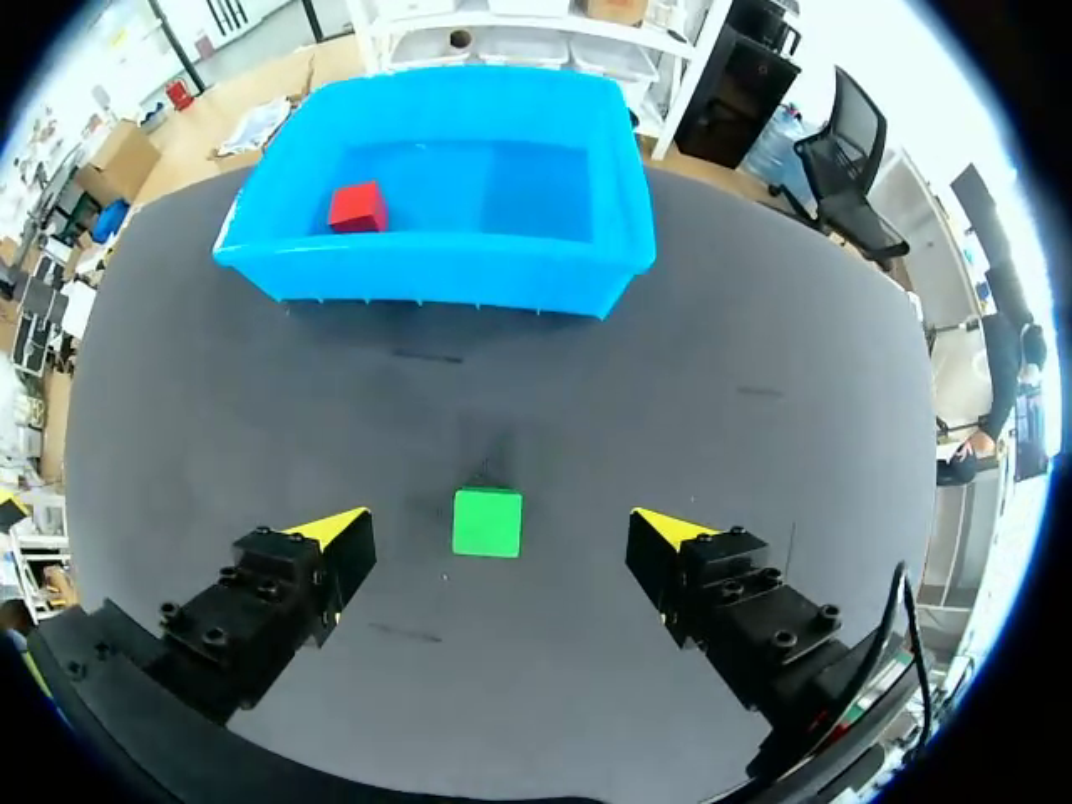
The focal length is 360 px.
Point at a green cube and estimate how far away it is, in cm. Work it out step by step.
Location: (488, 521)
Edge pixels: (452, 520), (521, 524)
Span in pixels = √((521 − 452)² + (524 − 520)²) = 69 px
True span ≈ 3.0 cm
Distance from the camera = focal length × true span ÷ span in pixels = 360 × 3.0 ÷ 69 = 15.7 cm
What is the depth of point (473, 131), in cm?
21.7
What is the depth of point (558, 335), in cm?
19.4
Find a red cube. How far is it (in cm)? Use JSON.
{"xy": [355, 205], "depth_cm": 17.7}
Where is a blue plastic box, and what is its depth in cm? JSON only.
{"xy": [427, 273], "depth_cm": 16.0}
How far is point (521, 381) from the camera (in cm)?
18.8
